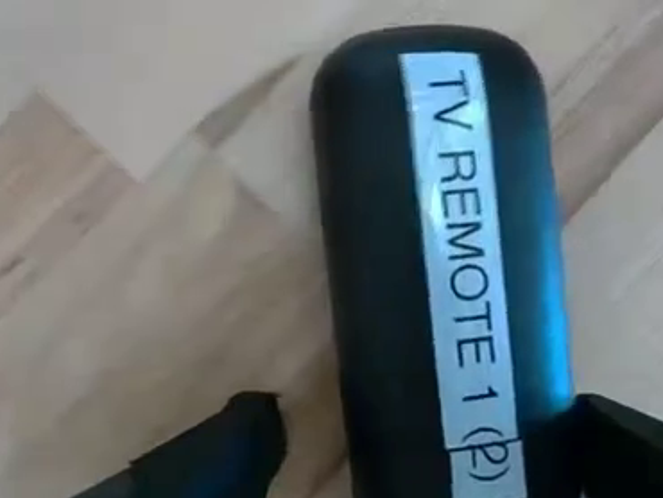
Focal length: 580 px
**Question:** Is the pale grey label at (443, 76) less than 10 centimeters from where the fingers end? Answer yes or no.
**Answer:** Yes

